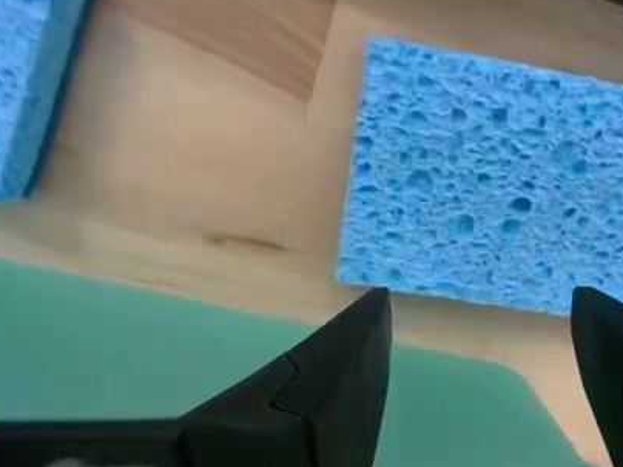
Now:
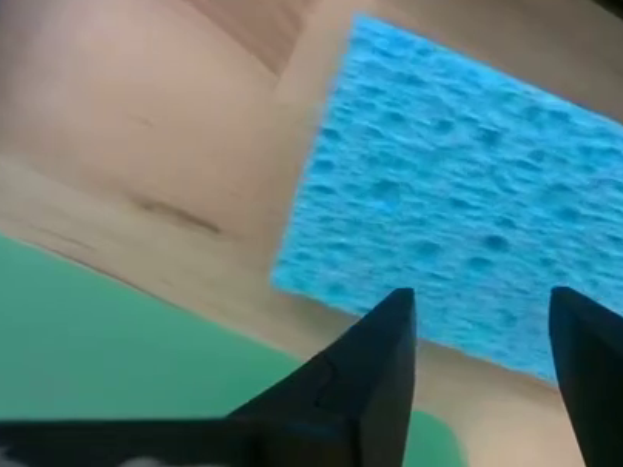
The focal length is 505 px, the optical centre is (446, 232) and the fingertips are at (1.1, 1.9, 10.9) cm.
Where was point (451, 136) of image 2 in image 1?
[464, 120]
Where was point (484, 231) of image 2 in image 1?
[509, 196]
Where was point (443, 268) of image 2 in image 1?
[481, 236]
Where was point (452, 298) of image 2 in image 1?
[494, 261]
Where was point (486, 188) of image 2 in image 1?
[503, 159]
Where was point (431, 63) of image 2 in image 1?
[435, 63]
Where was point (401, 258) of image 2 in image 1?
[443, 234]
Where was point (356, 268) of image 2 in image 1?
[407, 252]
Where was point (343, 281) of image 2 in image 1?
[397, 265]
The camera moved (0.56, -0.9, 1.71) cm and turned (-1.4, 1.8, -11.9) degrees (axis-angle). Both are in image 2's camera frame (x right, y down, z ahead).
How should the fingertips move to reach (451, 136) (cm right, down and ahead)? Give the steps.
Match in image 1: (464, 120)
Lens distortion: small
With the camera's turn undone = (464, 120) rotated by (1.4, -1.8, 11.9) degrees = (472, 112)
Parallax in y = 112 − 136 = -24 px
Pixels from centre = 112 − 232 = -120 px
Depth = (focal length × move down − pixels from centre × move ahead) ÷ parallax = (505 × (-0.9) − (-120) × 1.71) ÷ (-24) = (-454.5 − (-205.2)) ÷ (-24) = -249.3 ÷ (-24) = 10.4 cm
Right of the camera = (x − centre x) × depth ÷ focal length = (451 − 446) × 10.4 ÷ 505 = 0.1 cm
Down from the camera = (y − centre y) × depth ÷ focal length = (136 − 232) × 10.4 ÷ 505 = -2.0 cm
From the fingertips = (right, down, depth) − fingertips = (0.1, -2.0, 10.4) − (1.1, 1.9, 10.9) = (-1.0, -3.9, -0.5) cm
Between the fingers? no
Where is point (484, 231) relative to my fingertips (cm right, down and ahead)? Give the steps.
Match in image 1: (509, 196)
Lens distortion: small
With the camera's turn undone = (509, 196) rotated by (1.4, -1.8, 11.9) degrees = (500, 196)
Parallax in y = 196 − 231 = -35 px
Pixels from centre = 196 − 232 = -36 px
Depth = (focal length × move down − pixels from centre × move ahead) ÷ parallax = (505 × (-0.9) − (-36) × 1.71) ÷ (-35) = (-454.5 − (-61.56)) ÷ (-35) = -392.94 ÷ (-35) = 11.2 cm
Right of the camera = (x − centre x) × depth ÷ focal length = (484 − 446) × 11.2 ÷ 505 = 0.8 cm
Down from the camera = (y − centre y) × depth ÷ focal length = (231 − 232) × 11.2 ÷ 505 = 0.0 cm
From the fingertips = (right, down, depth) − fingertips = (0.8, 0.0, 11.2) − (1.1, 1.9, 10.9) = (-0.3, -1.9, 0.3) cm
Between the fingers? maybe
